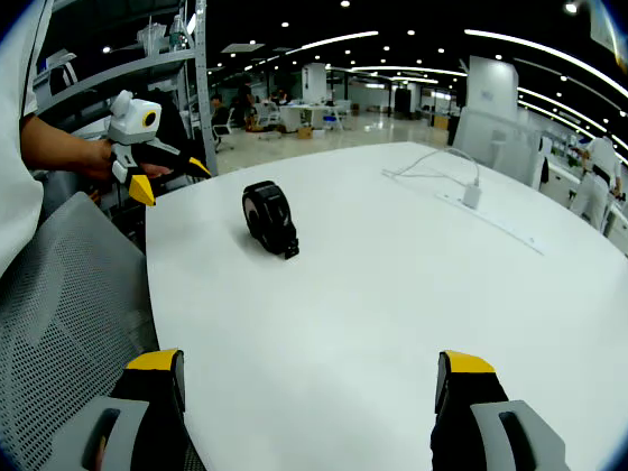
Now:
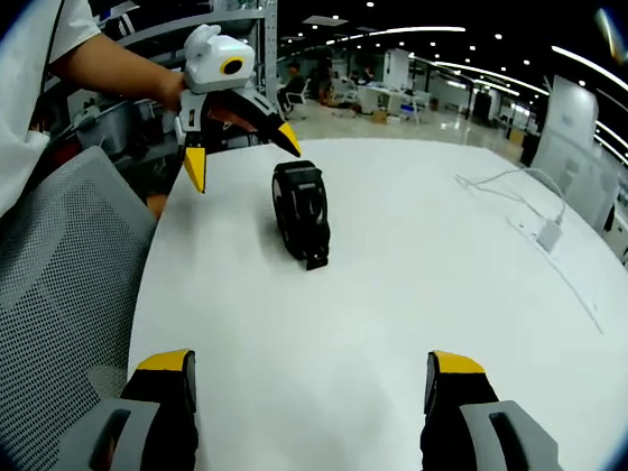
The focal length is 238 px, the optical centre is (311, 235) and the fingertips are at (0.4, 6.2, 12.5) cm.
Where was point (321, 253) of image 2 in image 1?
[292, 245]
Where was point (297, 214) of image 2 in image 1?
[271, 219]
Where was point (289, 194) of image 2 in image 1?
[262, 206]
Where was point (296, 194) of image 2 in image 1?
[267, 205]
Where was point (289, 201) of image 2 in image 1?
[263, 211]
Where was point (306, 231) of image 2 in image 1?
[278, 231]
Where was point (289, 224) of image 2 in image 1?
[264, 229]
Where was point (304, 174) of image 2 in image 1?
[270, 189]
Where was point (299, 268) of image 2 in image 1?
[279, 260]
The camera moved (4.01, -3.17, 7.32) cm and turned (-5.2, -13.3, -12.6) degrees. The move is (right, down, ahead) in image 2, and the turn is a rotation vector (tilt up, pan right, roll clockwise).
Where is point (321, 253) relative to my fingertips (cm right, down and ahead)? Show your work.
Match in image 1: (292, 245)
Lens distortion: small
With the camera's turn undone = (292, 245) rotated by (5.2, 13.3, 12.6) degrees = (348, 225)
Disparity in y = 225 - 253 = -28 px
Pixels from centre = 225 - 235 = -10 px
Depth = (focal length * move down - pixels from centre * move ahead) / disparity = (238 * (-3.17) - (-10) * 7.32) / (-28) = (-754.46 - (-73.2)) / (-28) = -681.26 / (-28) = 24.3 cm
Right of the camera = (x - centre x) * depth / focal length = (321 - 311) * 24.3 / 238 = 1.0 cm
Down from the camera = (y - centre y) * depth / focal length = (253 - 235) * 24.3 / 238 = 1.8 cm
From the fingertips = (right, down, depth) - fingertips = (1.0, 1.8, 24.3) - (0.4, 6.2, 12.5) = (0.6, -4.4, 11.8) cm
Between the fingers? no
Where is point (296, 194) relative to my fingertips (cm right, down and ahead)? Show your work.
Match in image 1: (267, 205)
Lens distortion: small
With the camera's turn undone = (267, 205) rotated by (5.2, 13.3, 12.6) degrees = (332, 180)
Disparity in x = 332 - 296 = 36 px
Pixels from centre = 332 - 311 = 21 px
Depth = (focal length * move right - pixels from centre * move ahead) / disparity = (238 * 4.01 - 21 * 7.32) / 36 = (954.38 - 153.72) / 36 = 800.66 / 36 = 22.2 cm
Right of the camera = (x - centre x) * depth / focal length = (296 - 311) * 22.2 / 238 = -1.4 cm
Down from the camera = (y - centre y) * depth / focal length = (194 - 235) * 22.2 / 238 = -3.8 cm
From the fingertips = (right, down, depth) - fingertips = (-1.4, -3.8, 22.2) - (0.4, 6.2, 12.5) = (-1.8, -10.0, 9.7) cm
Between the fingers? no
